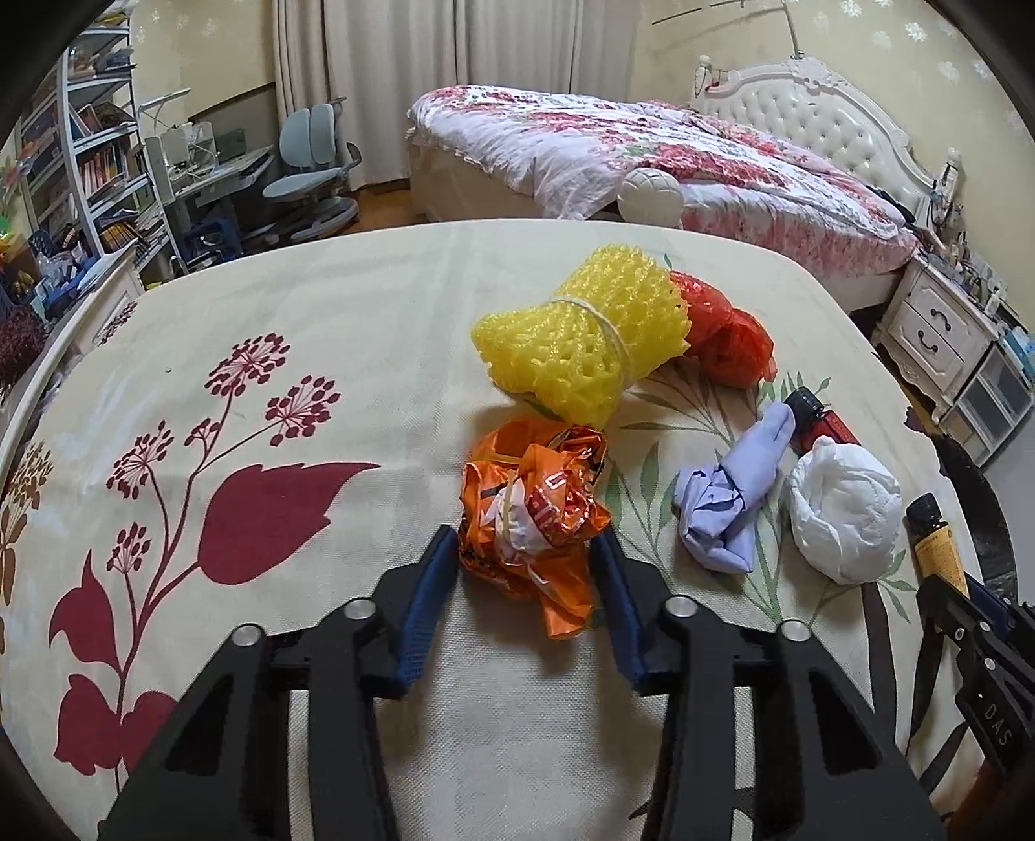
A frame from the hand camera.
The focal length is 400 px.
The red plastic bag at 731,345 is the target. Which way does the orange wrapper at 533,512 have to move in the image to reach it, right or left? Right.
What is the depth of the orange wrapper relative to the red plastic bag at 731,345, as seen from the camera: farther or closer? Closer.
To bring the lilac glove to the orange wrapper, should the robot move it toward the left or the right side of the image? Left.
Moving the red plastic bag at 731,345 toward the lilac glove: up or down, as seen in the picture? Down.
